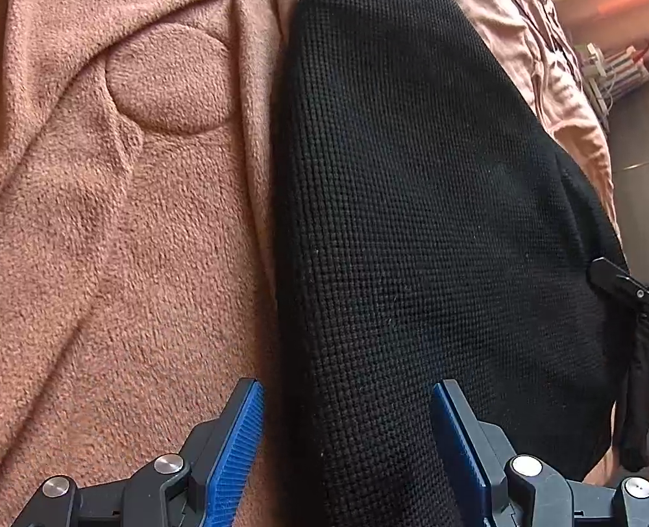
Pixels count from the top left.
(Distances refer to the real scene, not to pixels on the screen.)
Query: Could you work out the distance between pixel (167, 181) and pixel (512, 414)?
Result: About 16.4 cm.
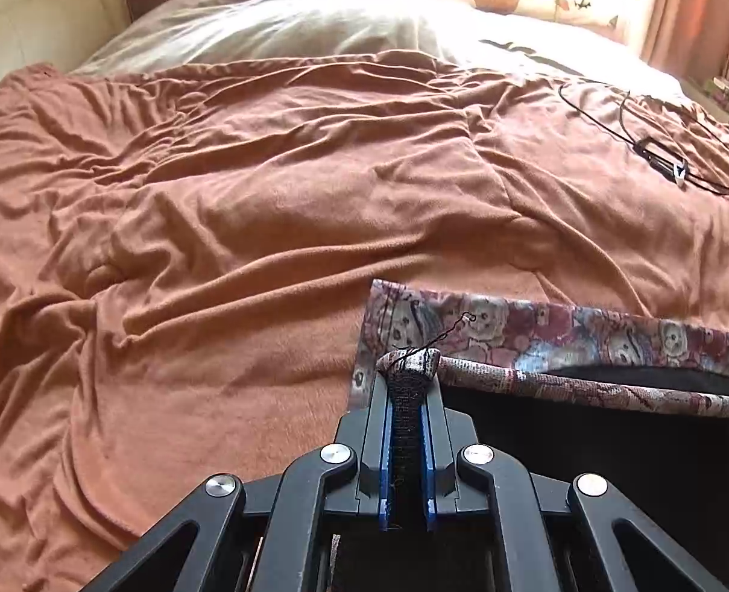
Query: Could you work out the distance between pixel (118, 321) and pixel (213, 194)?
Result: About 14.4 cm.
